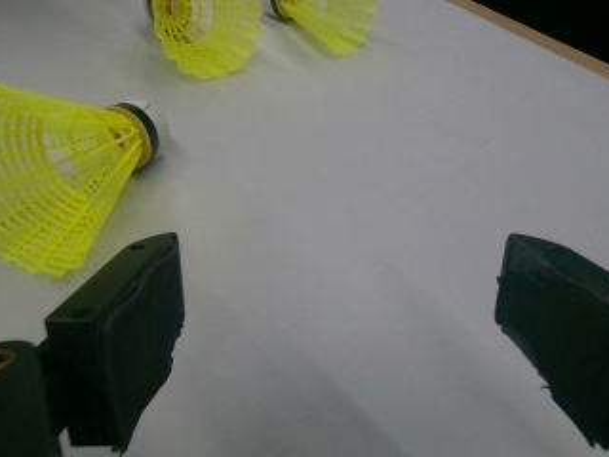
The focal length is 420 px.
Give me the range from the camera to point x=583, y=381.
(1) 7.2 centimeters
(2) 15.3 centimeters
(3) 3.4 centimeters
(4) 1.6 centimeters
(1) 7.2 centimeters
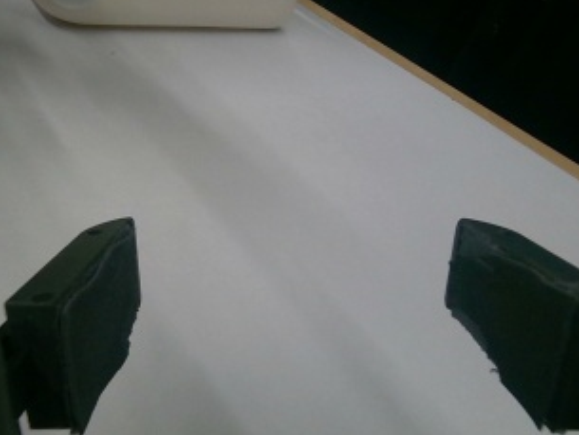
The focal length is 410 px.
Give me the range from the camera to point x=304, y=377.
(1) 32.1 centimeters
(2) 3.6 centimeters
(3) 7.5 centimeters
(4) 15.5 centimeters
(4) 15.5 centimeters
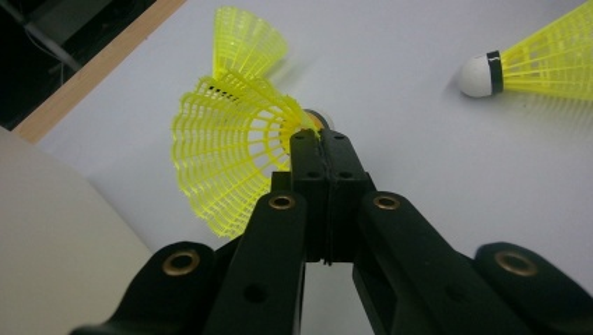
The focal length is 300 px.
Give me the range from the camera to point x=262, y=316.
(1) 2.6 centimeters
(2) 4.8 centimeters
(2) 4.8 centimeters
